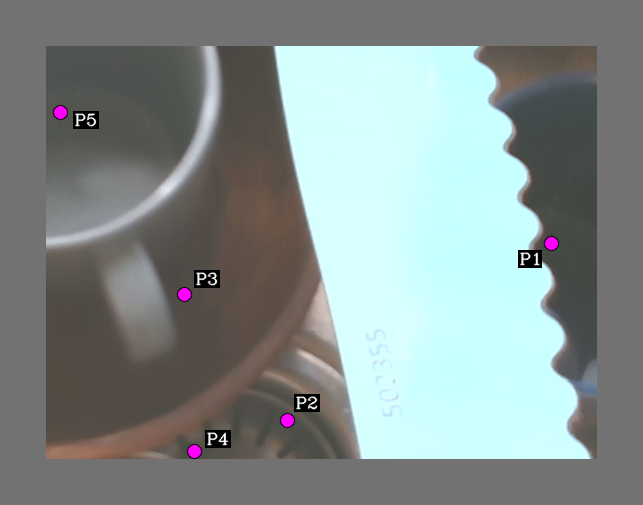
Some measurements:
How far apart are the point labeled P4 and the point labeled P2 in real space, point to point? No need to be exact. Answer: 3 centimetres
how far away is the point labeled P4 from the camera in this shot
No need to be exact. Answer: 35 centimetres
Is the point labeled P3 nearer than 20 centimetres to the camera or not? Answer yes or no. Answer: No
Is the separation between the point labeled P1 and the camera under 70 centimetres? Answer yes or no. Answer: Yes
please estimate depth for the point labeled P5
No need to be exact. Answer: 33 centimetres
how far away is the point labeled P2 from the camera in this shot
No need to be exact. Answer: 35 centimetres
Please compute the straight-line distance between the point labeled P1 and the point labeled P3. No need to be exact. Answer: 13 centimetres
